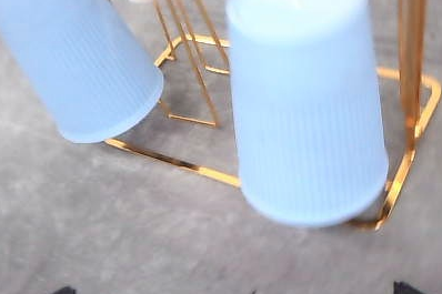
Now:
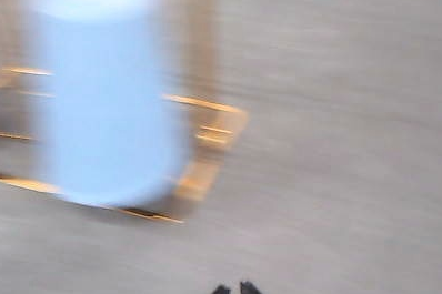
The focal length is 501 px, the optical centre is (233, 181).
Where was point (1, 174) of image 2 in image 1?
[187, 163]
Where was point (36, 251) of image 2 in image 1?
[227, 253]
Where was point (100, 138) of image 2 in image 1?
[305, 159]
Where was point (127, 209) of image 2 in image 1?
hidden
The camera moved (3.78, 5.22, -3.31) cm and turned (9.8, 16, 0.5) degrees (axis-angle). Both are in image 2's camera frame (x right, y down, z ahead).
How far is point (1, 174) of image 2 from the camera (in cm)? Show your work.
Match in image 1: (187, 163)
Lens distortion: small
Corrected for the turn = (187, 163) rotated by (-9.8, -16, -0.5) degrees = (37, 253)
Disparity in y = 253 - 174 = 79 px
Pixels from centre = 253 - 181 = 72 px
Depth = (focal length × move down - pixels from centre × move ahead) / disparity = (501 × 5.22 - 72 × (-3.31)) / 79 = (2615.22 - (-238.32)) / 79 = 2853.54 / 79 = 36.1 cm
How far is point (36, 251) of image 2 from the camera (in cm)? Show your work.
Match in image 1: (227, 253)
Lens distortion: small
Corrected for the turn = (227, 253) rotated by (-9.8, -16, -0.5) degrees = (80, 350)
Disparity in y = 350 - 251 = 99 px
Pixels from centre = 350 - 181 = 169 px
Depth = (focal length × move down - pixels from centre × move ahead) / disparity = (501 × 5.22 - 169 × (-3.31)) / 99 = (2615.22 - (-559.39)) / 99 = 3174.61 / 99 = 32.1 cm
